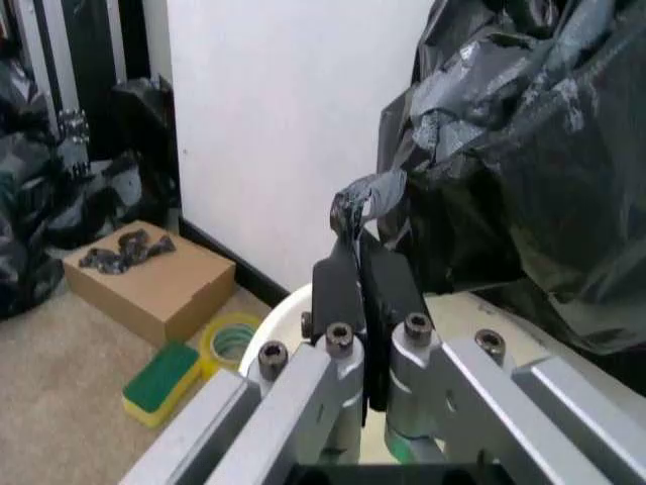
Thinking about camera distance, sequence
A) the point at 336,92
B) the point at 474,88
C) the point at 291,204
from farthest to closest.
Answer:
1. the point at 291,204
2. the point at 336,92
3. the point at 474,88

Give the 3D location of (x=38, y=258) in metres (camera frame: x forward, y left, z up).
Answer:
(0.680, 0.585, -0.023)

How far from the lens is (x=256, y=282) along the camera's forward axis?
72.0 cm

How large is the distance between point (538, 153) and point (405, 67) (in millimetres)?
318

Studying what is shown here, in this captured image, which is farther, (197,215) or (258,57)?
(197,215)

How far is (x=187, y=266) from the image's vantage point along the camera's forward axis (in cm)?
69.4

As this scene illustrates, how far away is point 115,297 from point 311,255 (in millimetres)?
374

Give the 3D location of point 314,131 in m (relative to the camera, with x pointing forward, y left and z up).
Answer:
(0.538, 0.008, 0.137)

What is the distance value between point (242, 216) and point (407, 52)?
42.7cm

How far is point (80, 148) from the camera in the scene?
0.994m

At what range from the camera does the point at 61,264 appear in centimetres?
71.4

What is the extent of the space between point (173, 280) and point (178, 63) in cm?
36.8

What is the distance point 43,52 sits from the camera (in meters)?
0.936

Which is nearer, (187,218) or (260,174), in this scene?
(260,174)

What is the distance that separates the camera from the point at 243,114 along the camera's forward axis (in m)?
0.635

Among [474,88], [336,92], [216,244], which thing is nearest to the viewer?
[474,88]

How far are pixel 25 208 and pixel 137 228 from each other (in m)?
0.257

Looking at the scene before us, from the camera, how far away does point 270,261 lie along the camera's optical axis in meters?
0.687

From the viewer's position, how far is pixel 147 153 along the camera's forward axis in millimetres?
907

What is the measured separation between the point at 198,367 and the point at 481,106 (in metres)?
0.531

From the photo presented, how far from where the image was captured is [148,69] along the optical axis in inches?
44.80

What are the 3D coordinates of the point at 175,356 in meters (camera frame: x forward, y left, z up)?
(0.558, 0.246, -0.144)
